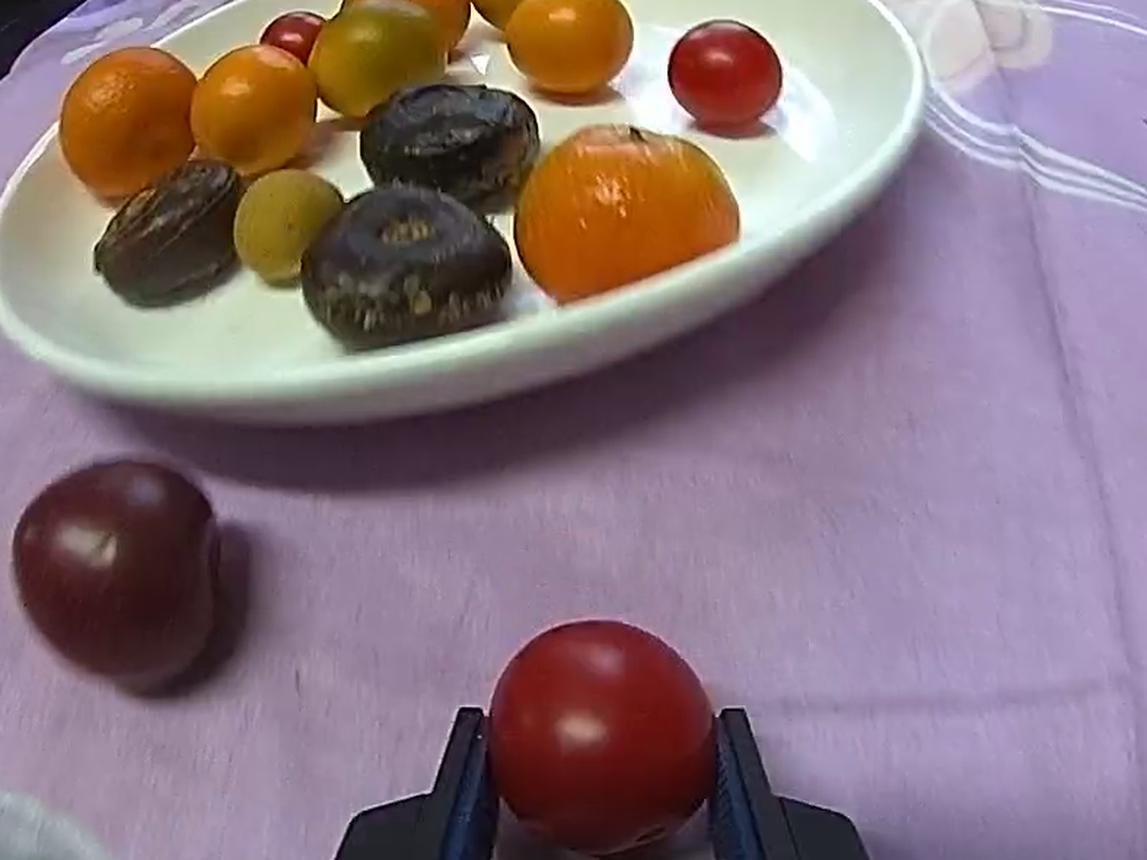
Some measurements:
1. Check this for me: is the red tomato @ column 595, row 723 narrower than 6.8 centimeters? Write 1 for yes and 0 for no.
1
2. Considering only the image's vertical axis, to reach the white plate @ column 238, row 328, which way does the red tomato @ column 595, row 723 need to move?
up
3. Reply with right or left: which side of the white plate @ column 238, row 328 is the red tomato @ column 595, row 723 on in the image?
right
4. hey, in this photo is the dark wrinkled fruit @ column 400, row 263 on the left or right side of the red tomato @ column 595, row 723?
left
